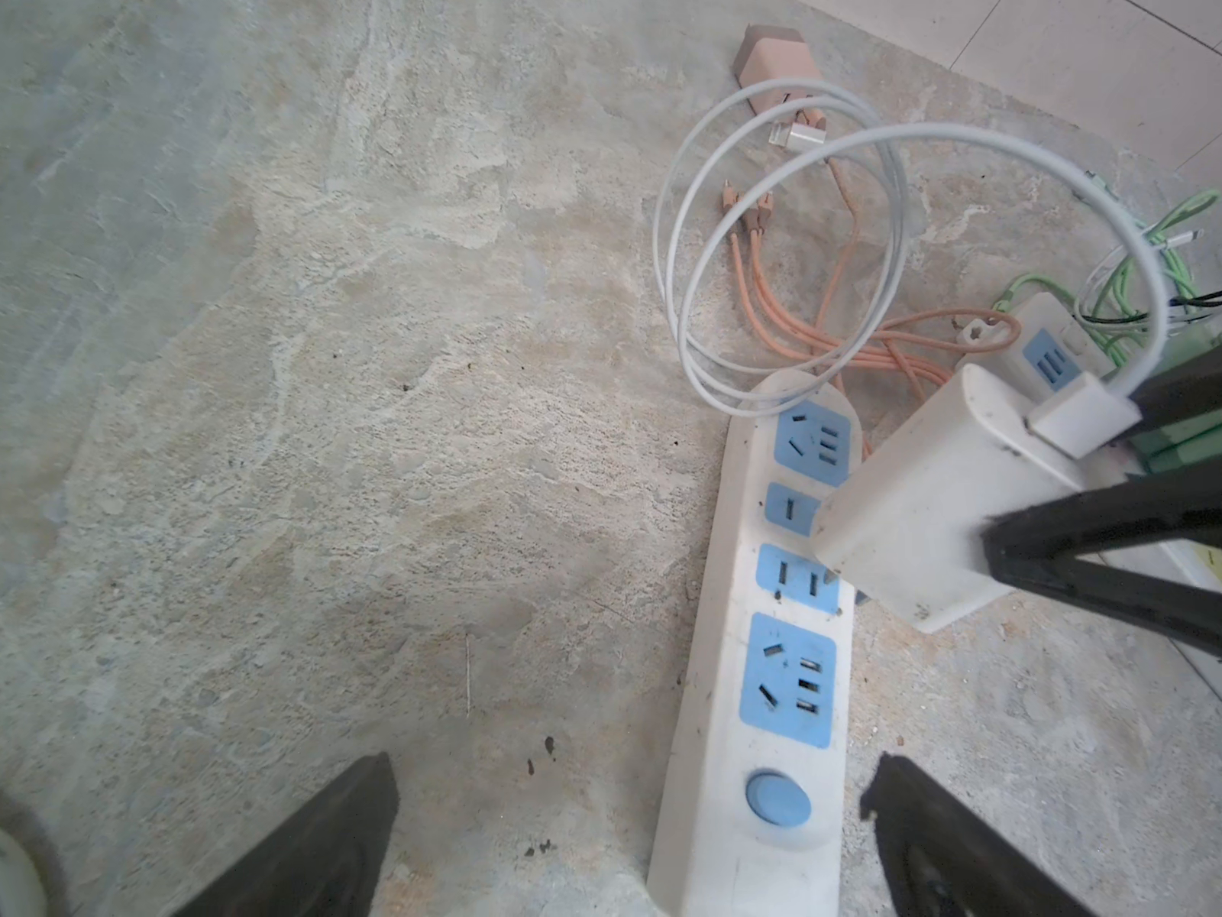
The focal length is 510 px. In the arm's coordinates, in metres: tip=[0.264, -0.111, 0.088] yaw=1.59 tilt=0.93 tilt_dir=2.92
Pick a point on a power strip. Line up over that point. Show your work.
Power strip: at (747, 845)
Going straight down, the gripper lands at: (549, 763)
Error right in the picture ~ 0.054 m
Error up in the picture ~ -0.020 m
Picture right, in the arm's axes = (cos(yaw), sin(yaw)) = (cos(1.59), sin(1.59)) = (-0.019, 1.000)
Picture up, in the arm's axes = (-sin(yaw), cos(yaw)) = (-1.000, -0.019)
Move = error right * picture right + error up * picture up = 0.054 * (-0.019, 1.000) + (-0.020) * (-1.000, -0.019) = (0.019, 0.054) m
Target = tip + move = (0.264, -0.111) + (0.019, 0.054) = (0.283, -0.057) m
Length of the move = sqrt(0.019**2 + 0.054**2) = 0.057 m
Lined up before the move (within 0.02 m)? 0.057 >= 0.02, so no
